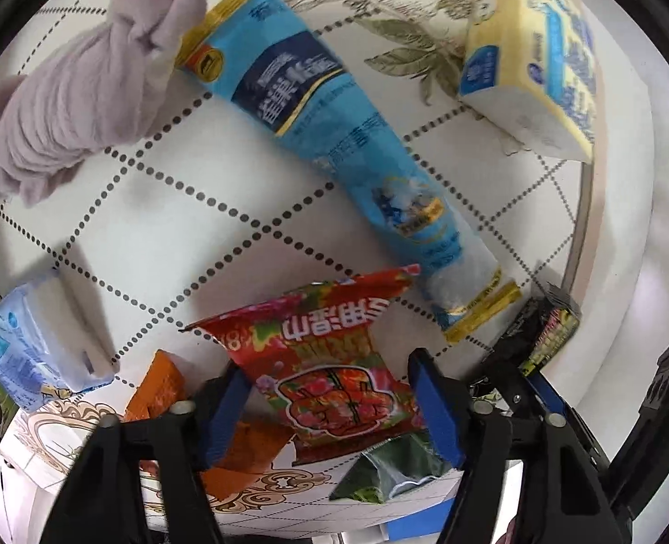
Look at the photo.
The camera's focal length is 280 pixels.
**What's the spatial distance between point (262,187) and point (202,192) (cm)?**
The actual distance between point (262,187) and point (202,192) is close to 2.0 centimeters.

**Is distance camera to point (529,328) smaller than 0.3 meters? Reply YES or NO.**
YES

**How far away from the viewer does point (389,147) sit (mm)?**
In camera coordinates, point (389,147) has a depth of 71 millimeters.

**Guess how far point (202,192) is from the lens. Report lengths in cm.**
Along the camera's viewing axis, point (202,192) is 8.0 centimeters out.

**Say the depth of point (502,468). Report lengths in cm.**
The depth of point (502,468) is 4.5 centimeters.

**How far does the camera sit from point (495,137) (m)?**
Relative to the camera, point (495,137) sits at a depth of 0.094 meters.

